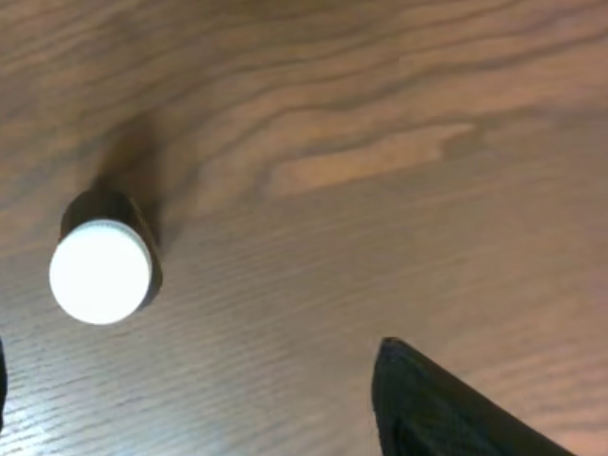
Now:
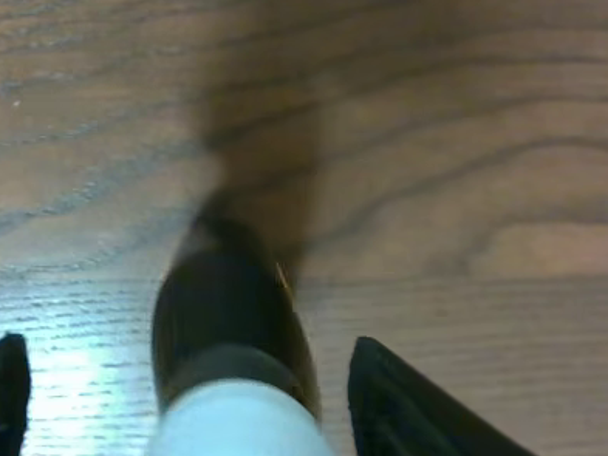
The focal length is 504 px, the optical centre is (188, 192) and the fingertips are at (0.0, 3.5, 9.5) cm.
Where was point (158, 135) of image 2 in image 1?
[55, 147]
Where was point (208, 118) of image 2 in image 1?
[84, 131]
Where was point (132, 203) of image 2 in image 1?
[44, 195]
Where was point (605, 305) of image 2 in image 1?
[344, 202]
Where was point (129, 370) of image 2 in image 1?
[59, 311]
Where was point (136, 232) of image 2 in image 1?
[49, 213]
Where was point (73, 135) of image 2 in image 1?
out of view
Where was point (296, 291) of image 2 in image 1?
[159, 231]
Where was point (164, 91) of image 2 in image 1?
[55, 120]
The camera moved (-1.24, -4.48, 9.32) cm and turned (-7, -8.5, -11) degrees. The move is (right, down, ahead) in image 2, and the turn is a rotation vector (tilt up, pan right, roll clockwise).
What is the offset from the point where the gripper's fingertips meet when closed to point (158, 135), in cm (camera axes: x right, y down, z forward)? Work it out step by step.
In image 1: (55, 147)
Lens distortion: small
Corrected for the turn = (55, 147) rotated by (7, 8.5, 11) degrees = (147, 69)
Parallax in y = 69 - 135 = -66 px
Pixels from centre = 69 - 192 = -123 px
Depth = (focal length · move down - pixels from centre · move ahead) / parallax = (504 · (-4.48) - (-123) · 9.32) / (-66) = (-2257.92 - (-1146.36)) / (-66) = -1111.56 / (-66) = 16.8 cm
Right of the camera = (x - centre x) · depth / focal length = (158 - 188) · 16.8 / 504 = -1.0 cm
Down from the camera = (y - centre y) · depth / focal length = (135 - 192) · 16.8 / 504 = -1.9 cm
Offset = (right, down, depth) - fingertips = (-1.0, -1.9, 16.8) - (0.0, 3.5, 9.5) = (-1.0, -5.4, 7.3) cm
Between the fingers? no
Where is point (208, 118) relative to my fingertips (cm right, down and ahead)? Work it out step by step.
In image 1: (84, 131)
Lens distortion: small
Corrected for the turn = (84, 131) rotated by (7, 8.5, 11) degrees = (178, 57)
Parallax in y = 57 - 118 = -61 px
Pixels from centre = 57 - 192 = -135 px
Depth = (focal length · move down - pixels from centre · move ahead) / parallax = (504 · (-4.48) - (-135) · 9.32) / (-61) = (-2257.92 - (-1258.2)) / (-61) = -999.72 / (-61) = 16.4 cm
Right of the camera = (x - centre x) · depth / focal length = (208 - 188) · 16.4 / 504 = 0.7 cm
Down from the camera = (y - centre y) · depth / focal length = (118 - 192) · 16.4 / 504 = -2.4 cm
Offset = (right, down, depth) - fingertips = (0.7, -2.4, 16.4) - (0.0, 3.5, 9.5) = (0.7, -5.9, 6.9) cm
Between the fingers? no
